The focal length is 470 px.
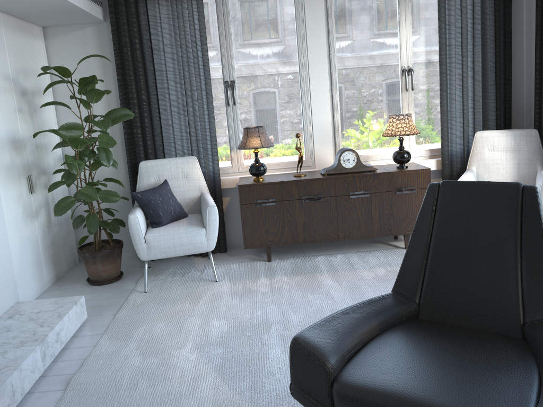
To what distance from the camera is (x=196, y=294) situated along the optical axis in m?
3.00

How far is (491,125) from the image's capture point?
12.1 ft

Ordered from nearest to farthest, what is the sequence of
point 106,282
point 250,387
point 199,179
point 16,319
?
1. point 250,387
2. point 16,319
3. point 106,282
4. point 199,179

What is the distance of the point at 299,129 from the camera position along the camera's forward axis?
3.83 meters

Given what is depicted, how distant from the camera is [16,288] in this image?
2736mm

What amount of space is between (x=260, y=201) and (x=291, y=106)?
89 centimetres

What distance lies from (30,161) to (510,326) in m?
3.05

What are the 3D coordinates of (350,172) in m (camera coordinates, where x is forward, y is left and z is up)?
(3.51, -0.59, 0.09)

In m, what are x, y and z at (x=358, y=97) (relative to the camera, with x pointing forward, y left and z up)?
(3.80, -0.71, 0.71)

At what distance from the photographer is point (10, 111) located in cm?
304

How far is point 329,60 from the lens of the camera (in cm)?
373

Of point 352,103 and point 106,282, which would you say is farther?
point 352,103

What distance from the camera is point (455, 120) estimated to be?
12.2 feet

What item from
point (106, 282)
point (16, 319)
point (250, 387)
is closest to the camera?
point (250, 387)

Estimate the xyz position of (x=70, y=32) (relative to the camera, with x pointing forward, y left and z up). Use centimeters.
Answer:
(363, 155, 117)

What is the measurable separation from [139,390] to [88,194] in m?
1.39

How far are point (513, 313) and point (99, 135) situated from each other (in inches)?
100

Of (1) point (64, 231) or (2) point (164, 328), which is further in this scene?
(1) point (64, 231)

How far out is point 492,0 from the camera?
11.8 feet

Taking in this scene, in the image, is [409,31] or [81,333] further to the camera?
[409,31]

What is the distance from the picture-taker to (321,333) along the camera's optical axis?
1.48 m

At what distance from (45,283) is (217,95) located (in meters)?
1.89

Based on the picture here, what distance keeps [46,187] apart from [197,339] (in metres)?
1.83
